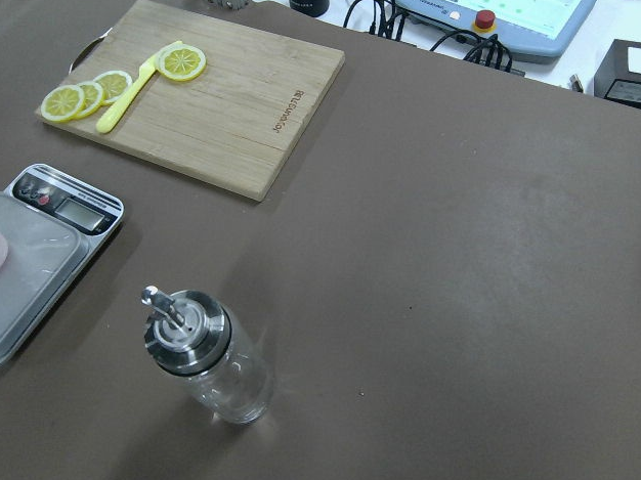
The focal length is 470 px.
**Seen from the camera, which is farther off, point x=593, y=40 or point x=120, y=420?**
point x=593, y=40

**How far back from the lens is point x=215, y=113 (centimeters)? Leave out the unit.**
57.5

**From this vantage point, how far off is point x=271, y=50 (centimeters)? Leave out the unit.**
61.9

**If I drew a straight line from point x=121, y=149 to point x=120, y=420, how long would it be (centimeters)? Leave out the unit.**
31.1

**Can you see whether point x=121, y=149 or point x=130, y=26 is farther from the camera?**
point x=130, y=26

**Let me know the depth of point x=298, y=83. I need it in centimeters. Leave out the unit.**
58.8

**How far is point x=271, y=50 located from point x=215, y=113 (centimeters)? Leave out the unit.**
12.2

